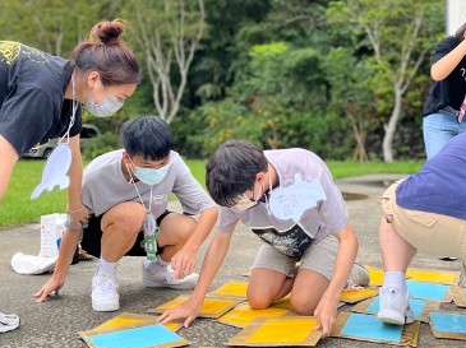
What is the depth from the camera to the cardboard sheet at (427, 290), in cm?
274.3
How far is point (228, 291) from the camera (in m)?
2.82
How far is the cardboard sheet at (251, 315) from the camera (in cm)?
243.6
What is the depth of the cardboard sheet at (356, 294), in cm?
267.7
